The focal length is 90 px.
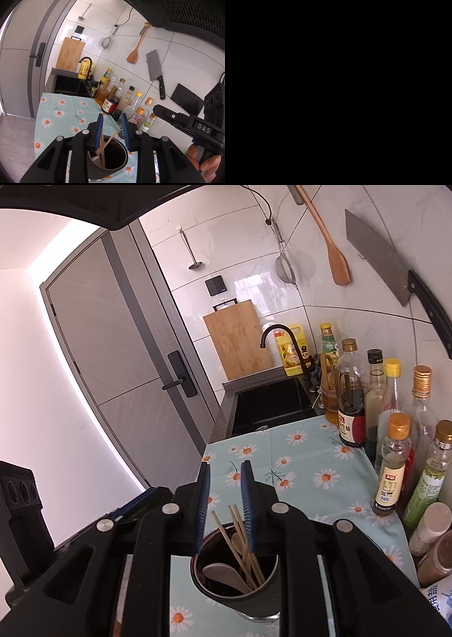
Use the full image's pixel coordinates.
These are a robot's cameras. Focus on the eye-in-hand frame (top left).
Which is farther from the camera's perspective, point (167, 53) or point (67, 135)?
point (167, 53)

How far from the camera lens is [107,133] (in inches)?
16.94

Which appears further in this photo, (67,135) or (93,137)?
(67,135)

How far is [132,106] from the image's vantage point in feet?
1.597

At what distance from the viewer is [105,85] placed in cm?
61.5

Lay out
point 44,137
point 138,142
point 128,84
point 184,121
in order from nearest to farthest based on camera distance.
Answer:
point 138,142 → point 184,121 → point 44,137 → point 128,84

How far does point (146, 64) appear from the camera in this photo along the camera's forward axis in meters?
0.491

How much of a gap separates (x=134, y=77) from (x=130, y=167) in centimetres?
52.2

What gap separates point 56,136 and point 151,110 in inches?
18.90

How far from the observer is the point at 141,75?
0.518 metres

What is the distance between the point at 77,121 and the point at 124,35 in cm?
80.9

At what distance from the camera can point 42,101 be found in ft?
1.288

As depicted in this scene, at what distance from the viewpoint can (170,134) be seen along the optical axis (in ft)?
1.080

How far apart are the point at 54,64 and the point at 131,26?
0.905 metres

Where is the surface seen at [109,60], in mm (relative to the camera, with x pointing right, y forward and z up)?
(-32, 821, 334)

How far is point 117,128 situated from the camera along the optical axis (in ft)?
1.641

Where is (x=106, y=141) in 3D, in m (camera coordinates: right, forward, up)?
(-0.020, 0.215, -0.130)
